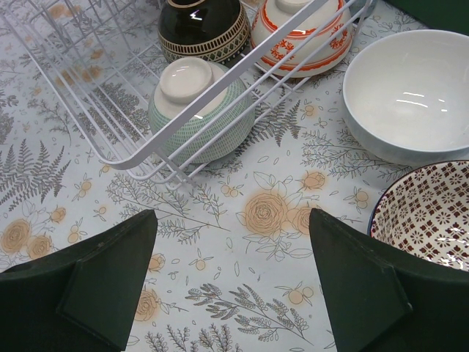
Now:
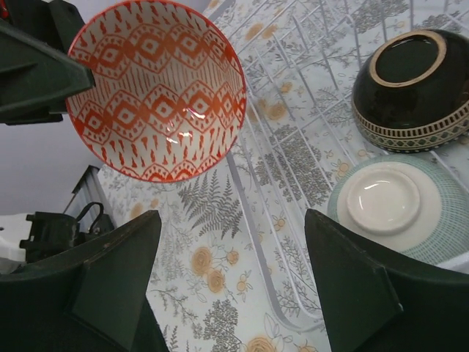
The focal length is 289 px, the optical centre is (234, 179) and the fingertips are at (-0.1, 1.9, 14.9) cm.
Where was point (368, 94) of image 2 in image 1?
[171, 19]
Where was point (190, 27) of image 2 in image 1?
out of view
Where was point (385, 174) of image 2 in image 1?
[188, 61]
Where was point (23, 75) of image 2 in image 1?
out of view
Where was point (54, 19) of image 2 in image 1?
out of view
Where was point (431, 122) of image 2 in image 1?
[215, 37]
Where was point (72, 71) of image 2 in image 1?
out of view
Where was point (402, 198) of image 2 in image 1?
[200, 73]
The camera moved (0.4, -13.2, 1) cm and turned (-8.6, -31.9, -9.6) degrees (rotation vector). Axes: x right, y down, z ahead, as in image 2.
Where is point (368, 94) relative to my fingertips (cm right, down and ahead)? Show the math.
Same point in image 1: (171, 19)
Lens distortion: small
Without the rotation = (171, 19) rotated by (8.6, 31.9, 9.6) degrees = (377, -53)
Disparity in y = -53 - 94 = -147 px
Pixels from centre = -53 - 179 = -232 px
Depth = (focal length × move down - pixels from centre × move ahead) / disparity = (289 × (-13.2) - (-232) × 1) / (-147) = (-3814.8 - (-232)) / (-147) = -3582.8 / (-147) = 24.4 cm
Right of the camera ≈ 11.5 cm
Down from the camera ≈ -7.2 cm
From the fingertips = (right, down, depth) - fingertips = (11.5, -7.2, 24.4) - (-0.1, 1.9, 14.9) = (11.6, -9.1, 9.5) cm
If I closed now, would that point be between the fingertips? no
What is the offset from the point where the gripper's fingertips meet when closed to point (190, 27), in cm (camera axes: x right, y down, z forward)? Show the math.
Same point in image 1: out of view, so can't triangulate
Depth by eye ≈ 18.6 cm
Right of the camera = (x - centre x) × depth / focal length = (190 - 234) × 18.6 / 289 = -2.8 cm
Down from the camera = (y - centre y) × depth / focal length = (27 - 179) × 18.6 / 289 = -9.8 cm
From the fingertips = (right, down, depth) - fingertips = (-2.8, -9.8, 18.6) - (-0.1, 1.9, 14.9) = (-2.7, -11.7, 3.7) cm
If I closed now, would that point be between the fingertips? no
